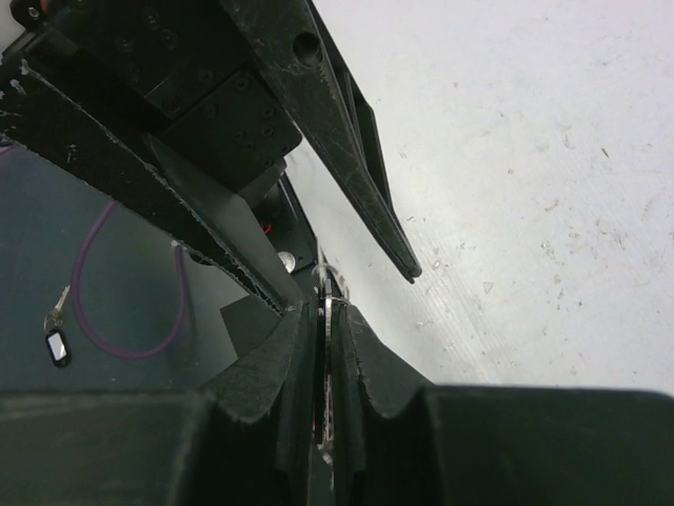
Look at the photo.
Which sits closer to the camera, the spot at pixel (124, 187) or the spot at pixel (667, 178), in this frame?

spot at pixel (124, 187)

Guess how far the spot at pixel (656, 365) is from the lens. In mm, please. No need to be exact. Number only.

456

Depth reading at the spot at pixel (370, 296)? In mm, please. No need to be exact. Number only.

510

